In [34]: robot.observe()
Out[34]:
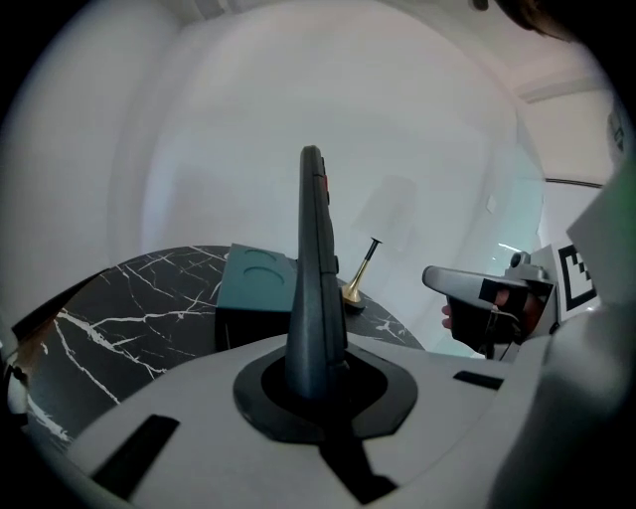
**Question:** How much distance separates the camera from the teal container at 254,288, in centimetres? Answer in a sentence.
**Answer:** I'd say 23.8 cm.

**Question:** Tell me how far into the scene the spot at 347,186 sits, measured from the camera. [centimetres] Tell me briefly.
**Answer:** Estimated at 53.9 cm.

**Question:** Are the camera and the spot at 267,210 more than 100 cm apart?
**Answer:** nope

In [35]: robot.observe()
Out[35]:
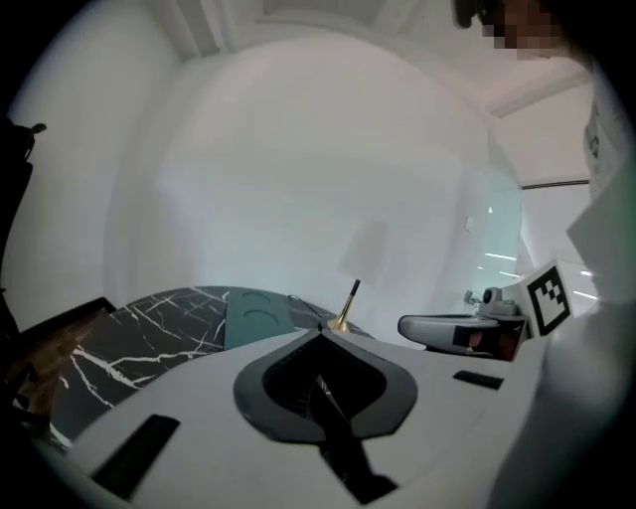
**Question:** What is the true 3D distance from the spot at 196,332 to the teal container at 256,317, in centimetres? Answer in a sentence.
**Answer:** It comes to 14.5 cm.

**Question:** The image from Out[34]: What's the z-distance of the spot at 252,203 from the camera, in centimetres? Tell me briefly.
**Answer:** About 54.4 cm.

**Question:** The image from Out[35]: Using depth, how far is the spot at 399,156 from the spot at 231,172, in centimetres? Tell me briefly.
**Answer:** Roughly 79.2 cm in a straight line.

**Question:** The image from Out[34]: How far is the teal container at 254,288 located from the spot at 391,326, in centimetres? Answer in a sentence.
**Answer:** It comes to 40.8 cm.

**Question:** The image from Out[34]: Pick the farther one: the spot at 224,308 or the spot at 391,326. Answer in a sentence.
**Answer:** It's the spot at 391,326.

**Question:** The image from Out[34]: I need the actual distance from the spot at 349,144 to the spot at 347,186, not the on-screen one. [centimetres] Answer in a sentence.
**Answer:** My estimate is 16.5 cm.

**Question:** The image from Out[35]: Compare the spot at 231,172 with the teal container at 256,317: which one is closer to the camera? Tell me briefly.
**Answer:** The teal container at 256,317.

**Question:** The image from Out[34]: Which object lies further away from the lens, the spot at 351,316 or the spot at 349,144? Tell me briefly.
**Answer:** Looks like the spot at 349,144.

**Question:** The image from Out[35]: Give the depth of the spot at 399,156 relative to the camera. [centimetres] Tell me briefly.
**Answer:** Roughly 60.5 cm.

